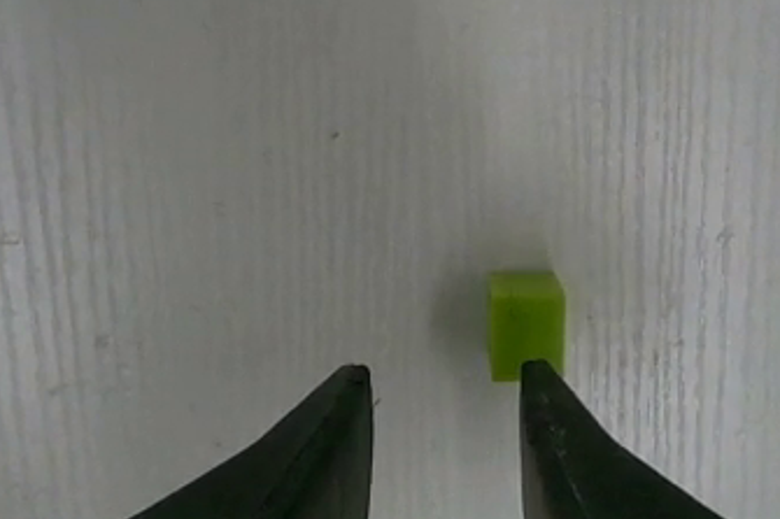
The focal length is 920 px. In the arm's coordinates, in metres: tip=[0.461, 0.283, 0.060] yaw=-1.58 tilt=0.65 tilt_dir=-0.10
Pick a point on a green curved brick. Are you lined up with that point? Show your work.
Green curved brick: pixel (527, 301)
Spot straight below the gripper: (440, 333)
Error right in the picture ≈ 0.016 m
Error up in the picture ≈ 0.009 m
Picture right, in the arm's axes = (cos(yaw), sin(yaw)) = (cos(-1.58), sin(-1.58)) = (-0.009, -1.000)
Picture up, in the arm's axes = (-sin(yaw), cos(yaw)) = (1.000, -0.009)
Move = error right × picture right + error up × picture up = 0.016 × (-0.009, -1.000) + 0.009 × (1.000, -0.009) = (0.009, -0.016) m
Target = tip + move = (0.461, 0.283) + (0.009, -0.016) = (0.470, 0.267) m
Length of the move = √(0.009² + (-0.016)²) = 0.018 m
Lined up (within 0.02 m)? 0.018 < 0.02, so yes
